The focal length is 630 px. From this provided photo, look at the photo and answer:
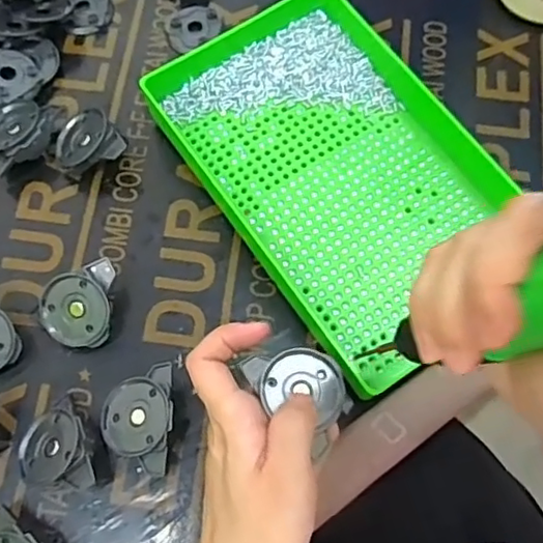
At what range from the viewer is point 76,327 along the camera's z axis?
14.58 inches

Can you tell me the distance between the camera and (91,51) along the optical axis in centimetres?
46.0

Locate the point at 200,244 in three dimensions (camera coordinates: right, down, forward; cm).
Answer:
(-4.6, -1.7, 40.7)

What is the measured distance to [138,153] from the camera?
16.87 inches

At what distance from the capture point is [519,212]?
20.3 cm

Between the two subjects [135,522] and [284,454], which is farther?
[135,522]

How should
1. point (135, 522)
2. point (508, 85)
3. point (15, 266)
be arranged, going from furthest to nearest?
1. point (508, 85)
2. point (15, 266)
3. point (135, 522)

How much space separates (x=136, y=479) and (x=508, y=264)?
0.24 metres

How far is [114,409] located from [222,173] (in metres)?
0.16

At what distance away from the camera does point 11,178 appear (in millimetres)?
430

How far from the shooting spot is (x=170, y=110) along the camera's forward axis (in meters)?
0.42

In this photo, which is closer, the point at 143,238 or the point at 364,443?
the point at 364,443

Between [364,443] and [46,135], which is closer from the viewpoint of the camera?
[364,443]

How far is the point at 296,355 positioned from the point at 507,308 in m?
0.14

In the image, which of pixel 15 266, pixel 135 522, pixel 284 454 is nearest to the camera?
pixel 284 454

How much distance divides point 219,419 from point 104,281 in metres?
0.12

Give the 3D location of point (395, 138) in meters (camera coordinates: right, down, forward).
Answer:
(0.081, -0.087, 0.425)

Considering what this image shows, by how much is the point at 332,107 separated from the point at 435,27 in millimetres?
112

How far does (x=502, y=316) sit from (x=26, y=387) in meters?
0.28

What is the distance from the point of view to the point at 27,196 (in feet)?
1.36

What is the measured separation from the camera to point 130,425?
0.35 metres

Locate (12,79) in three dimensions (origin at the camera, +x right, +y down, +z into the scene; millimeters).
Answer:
(-175, -130, 428)

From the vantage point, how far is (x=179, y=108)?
1.395ft
